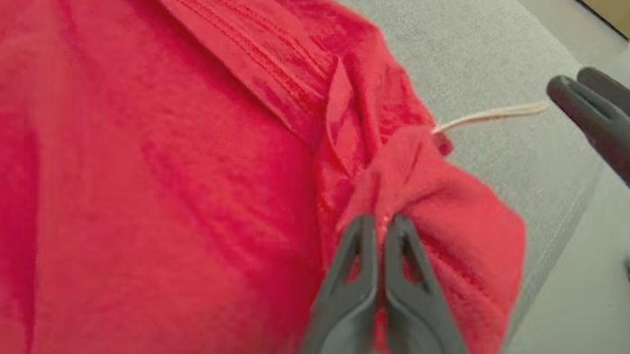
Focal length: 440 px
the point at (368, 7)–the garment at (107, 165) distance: 215 mm.
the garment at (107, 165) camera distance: 154 mm.
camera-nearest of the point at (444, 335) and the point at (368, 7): The point at (444, 335).
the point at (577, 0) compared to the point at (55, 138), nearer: The point at (55, 138).
